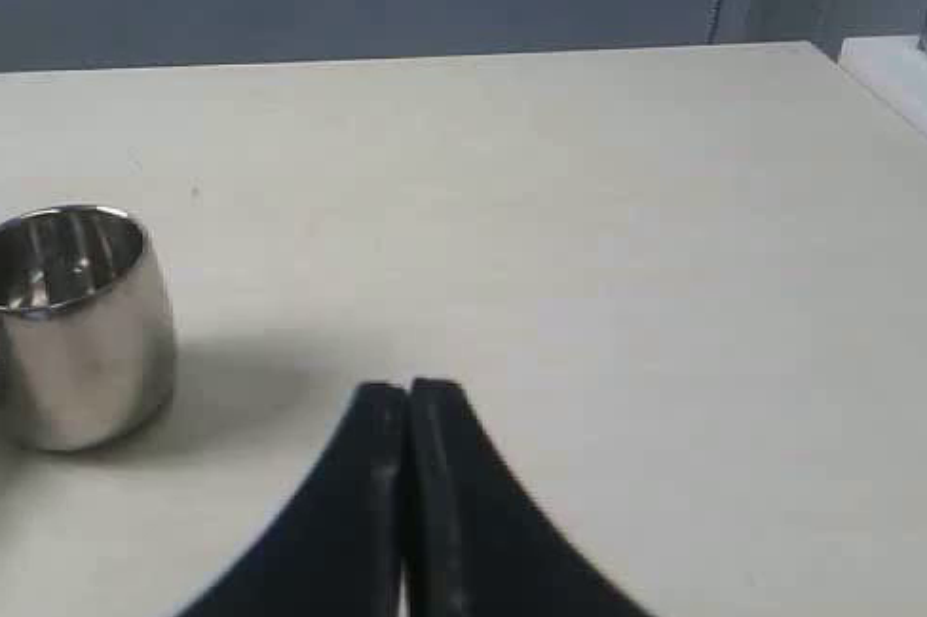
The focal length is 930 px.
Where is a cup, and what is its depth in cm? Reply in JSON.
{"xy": [67, 323], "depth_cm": 32.4}
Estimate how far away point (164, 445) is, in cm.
36.9
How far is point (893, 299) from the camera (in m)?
0.448
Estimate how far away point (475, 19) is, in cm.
96.2
